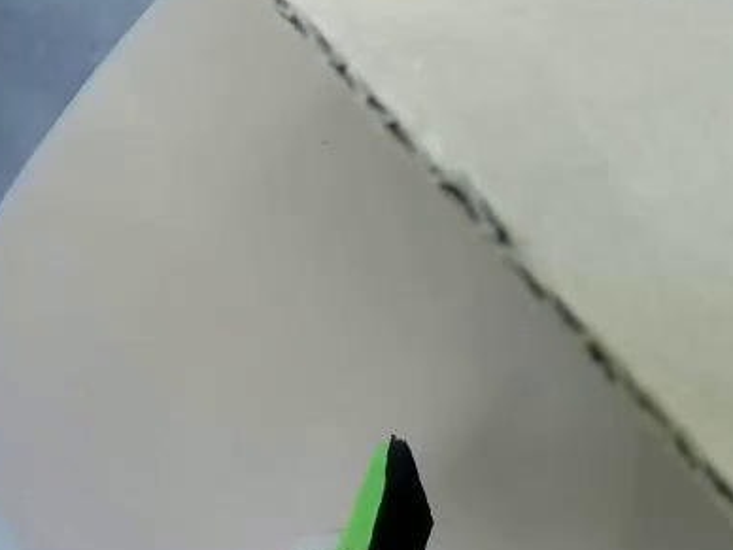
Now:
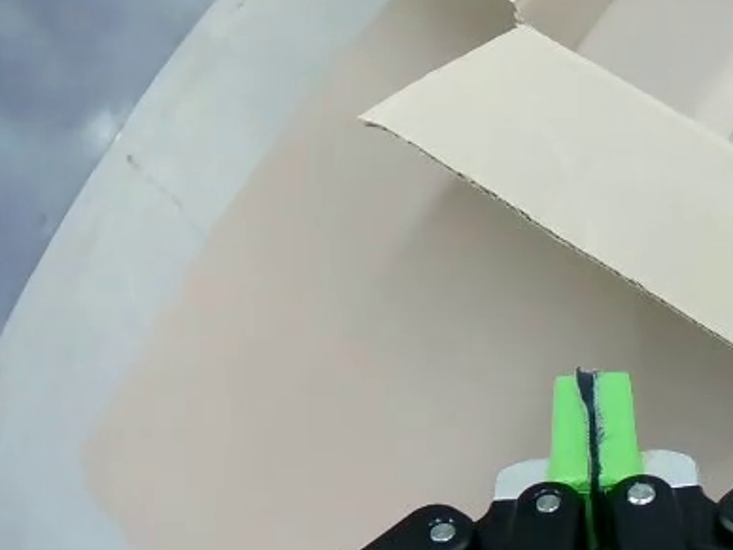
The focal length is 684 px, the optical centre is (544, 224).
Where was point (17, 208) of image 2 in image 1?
[76, 27]
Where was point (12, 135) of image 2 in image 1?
out of view
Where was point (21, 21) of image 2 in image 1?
out of view
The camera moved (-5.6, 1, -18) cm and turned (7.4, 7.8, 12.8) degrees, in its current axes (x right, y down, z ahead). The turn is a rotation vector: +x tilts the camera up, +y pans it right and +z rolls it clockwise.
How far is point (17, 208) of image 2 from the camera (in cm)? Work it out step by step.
Same point in image 1: (76, 27)
Lens distortion: too large to triangulate
Depth ≈ 157.4 cm
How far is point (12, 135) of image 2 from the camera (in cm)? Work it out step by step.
Same point in image 1: out of view, so can't triangulate
Depth ≈ 164.0 cm
